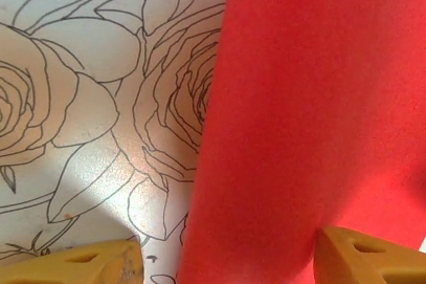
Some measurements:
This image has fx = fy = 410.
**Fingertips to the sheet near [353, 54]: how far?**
52 mm from the fingertips.

